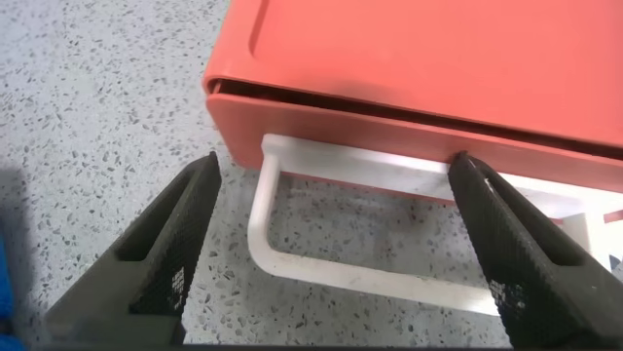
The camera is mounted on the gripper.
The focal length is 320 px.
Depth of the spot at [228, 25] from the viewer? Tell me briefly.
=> Depth: 12.3 centimetres.
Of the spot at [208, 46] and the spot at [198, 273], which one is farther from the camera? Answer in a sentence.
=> The spot at [208, 46] is farther.
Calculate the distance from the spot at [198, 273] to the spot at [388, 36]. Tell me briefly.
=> Straight line: 14.4 centimetres.
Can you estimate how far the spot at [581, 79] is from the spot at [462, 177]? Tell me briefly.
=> Somewhere around 6.3 centimetres.
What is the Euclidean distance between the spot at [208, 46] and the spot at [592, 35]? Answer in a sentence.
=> It's about 20.7 centimetres.
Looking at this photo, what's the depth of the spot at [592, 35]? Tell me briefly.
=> Roughly 13.1 centimetres from the viewpoint.
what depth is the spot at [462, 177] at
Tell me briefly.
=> About 11.5 centimetres.
